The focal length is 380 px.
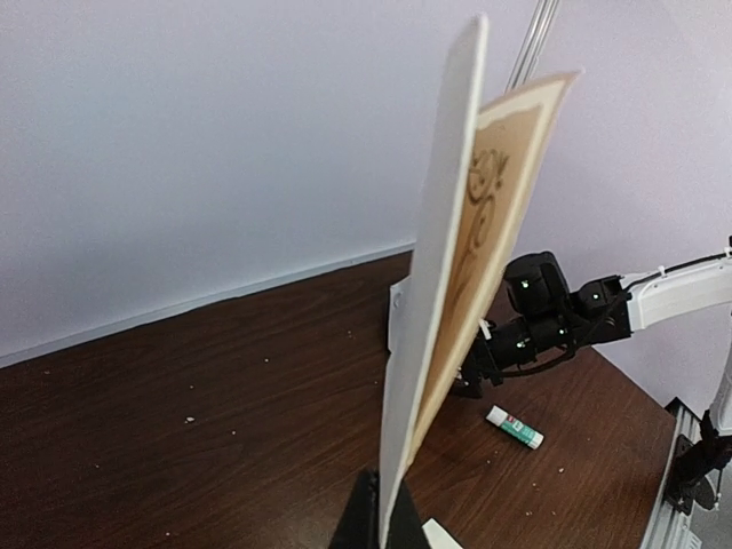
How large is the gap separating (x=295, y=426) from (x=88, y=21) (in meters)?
0.514

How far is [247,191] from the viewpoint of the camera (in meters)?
0.528

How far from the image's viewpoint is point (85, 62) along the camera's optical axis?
0.902 feet

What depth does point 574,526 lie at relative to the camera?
1.311ft

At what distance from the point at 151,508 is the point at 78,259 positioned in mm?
316

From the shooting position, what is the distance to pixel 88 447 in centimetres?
32.0

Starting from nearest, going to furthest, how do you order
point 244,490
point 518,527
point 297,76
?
point 244,490
point 518,527
point 297,76

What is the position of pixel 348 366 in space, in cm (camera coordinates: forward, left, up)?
(54.0, 4.0, -11.4)

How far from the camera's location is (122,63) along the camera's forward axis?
306mm

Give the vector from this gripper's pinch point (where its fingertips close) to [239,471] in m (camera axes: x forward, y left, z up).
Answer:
(0.276, 0.150, -0.149)

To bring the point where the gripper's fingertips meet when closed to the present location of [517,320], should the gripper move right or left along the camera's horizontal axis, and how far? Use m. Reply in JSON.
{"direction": "right", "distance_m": 0.183}

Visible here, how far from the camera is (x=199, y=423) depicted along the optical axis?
39.9cm

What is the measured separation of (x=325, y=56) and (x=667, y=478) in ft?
2.906

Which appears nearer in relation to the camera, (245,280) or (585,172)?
(245,280)

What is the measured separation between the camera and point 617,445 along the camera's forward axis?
0.535 meters

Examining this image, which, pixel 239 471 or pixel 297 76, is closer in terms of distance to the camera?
pixel 239 471

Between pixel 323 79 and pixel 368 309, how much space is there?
0.377 metres

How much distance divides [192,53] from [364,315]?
0.467 m

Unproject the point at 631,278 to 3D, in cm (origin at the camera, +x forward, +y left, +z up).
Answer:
(41.3, -32.2, 1.0)

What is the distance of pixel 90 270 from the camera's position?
41.4 cm

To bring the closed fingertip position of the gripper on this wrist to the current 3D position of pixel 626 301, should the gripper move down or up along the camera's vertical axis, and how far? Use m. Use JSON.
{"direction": "up", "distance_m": 0.035}

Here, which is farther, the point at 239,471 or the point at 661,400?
the point at 661,400

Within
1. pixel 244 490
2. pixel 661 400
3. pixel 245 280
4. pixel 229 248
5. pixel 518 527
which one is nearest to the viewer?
pixel 244 490

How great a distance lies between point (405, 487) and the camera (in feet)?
0.262

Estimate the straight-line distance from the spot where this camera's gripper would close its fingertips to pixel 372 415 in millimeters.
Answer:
406

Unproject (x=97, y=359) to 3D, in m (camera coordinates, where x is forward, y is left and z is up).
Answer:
(0.410, 0.366, -0.096)

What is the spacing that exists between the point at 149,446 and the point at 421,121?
0.680m
